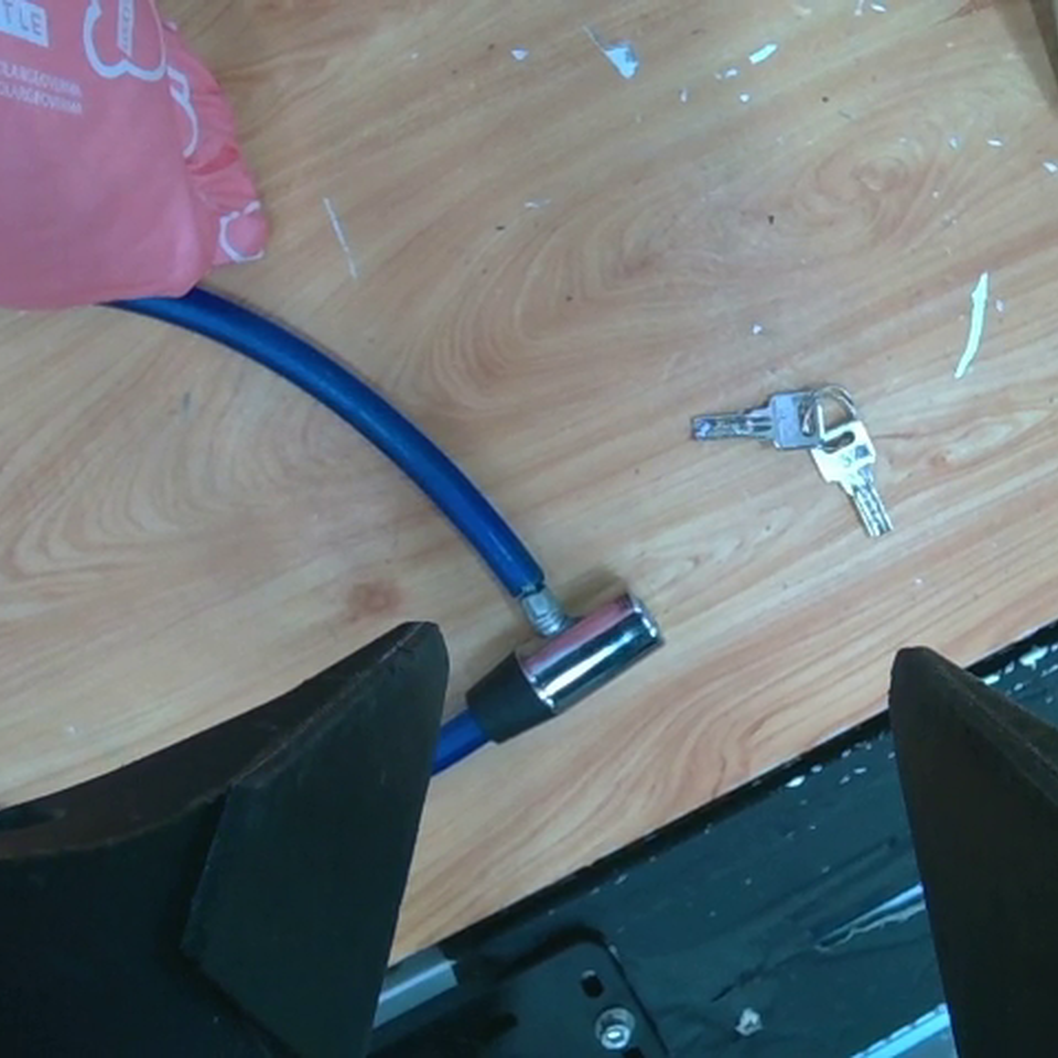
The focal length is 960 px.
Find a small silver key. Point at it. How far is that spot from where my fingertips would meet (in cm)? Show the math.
Where the fingertips would meet: at (664, 657), depth ≈ 14.9 cm
Small silver key: at (779, 424), depth ≈ 29.7 cm
Forward = object depth - fingertip depth = 29.7 - 14.9 = 14.8 cm
Right of the fingertips ≈ 3.5 cm
Down from the fingertips ≈ -5.4 cm
Total distance = sqrt(forward^2 + right^2 + down^2) = sqrt(14.8^2 + 3.5^2 + (-5.4)^2) = 16.1 cm
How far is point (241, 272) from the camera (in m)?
0.260
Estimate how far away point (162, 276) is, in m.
0.206
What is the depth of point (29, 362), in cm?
25.5
